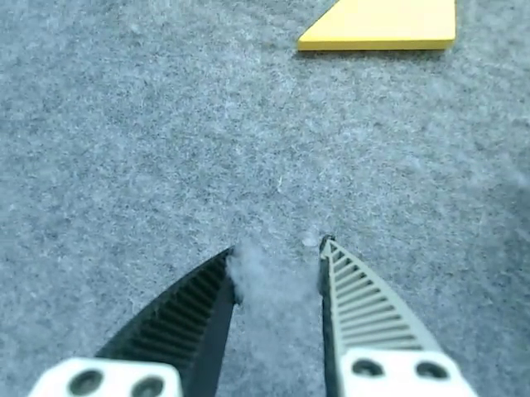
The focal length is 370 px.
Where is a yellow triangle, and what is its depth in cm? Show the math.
Location: (356, 24)
Opposite edges: (313, 25), (455, 25)
Span in the image = 455 - 313 = 142 px
Actual span ≈ 6.1 cm
Distance from the camera = focal length · actual span / span in the image = 370 · 6.1 / 142 = 15.9 cm
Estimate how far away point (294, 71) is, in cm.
17.6
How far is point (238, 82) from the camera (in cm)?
17.9
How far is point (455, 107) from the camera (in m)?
0.166
